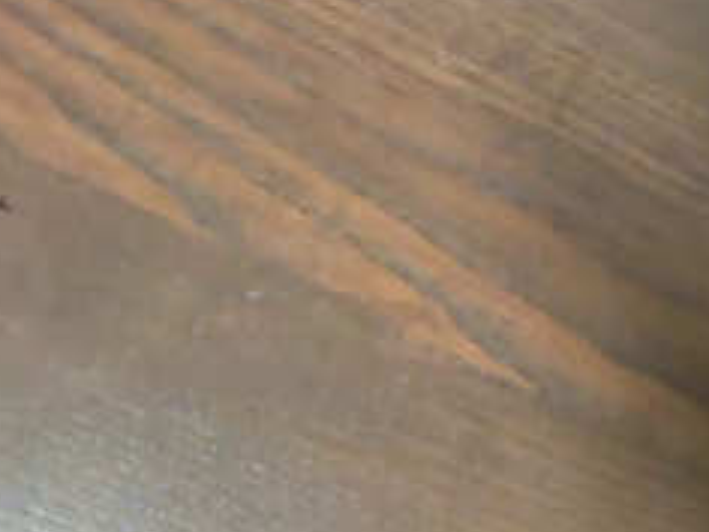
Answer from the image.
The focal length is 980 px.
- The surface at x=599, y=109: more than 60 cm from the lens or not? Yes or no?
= no
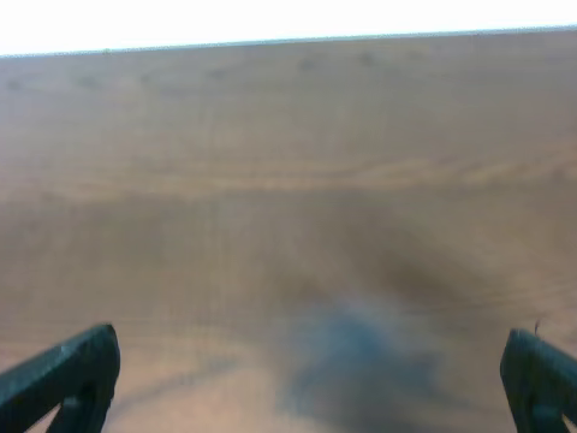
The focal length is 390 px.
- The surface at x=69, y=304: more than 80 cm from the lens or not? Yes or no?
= no
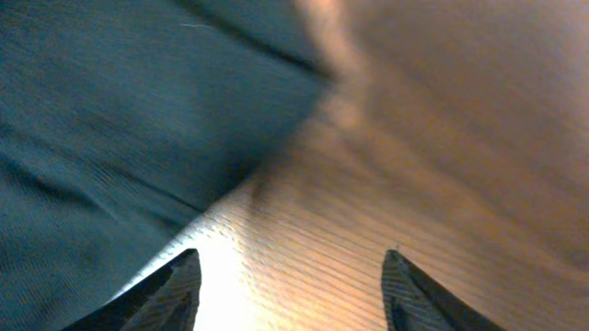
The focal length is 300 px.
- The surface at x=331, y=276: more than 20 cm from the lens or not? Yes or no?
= no
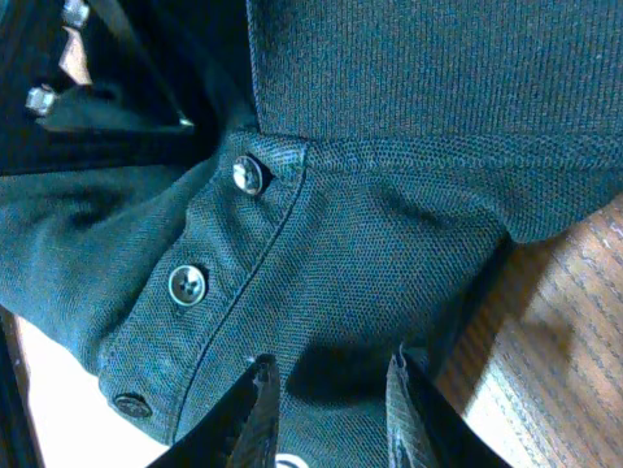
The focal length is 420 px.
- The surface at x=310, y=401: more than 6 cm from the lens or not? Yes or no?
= yes
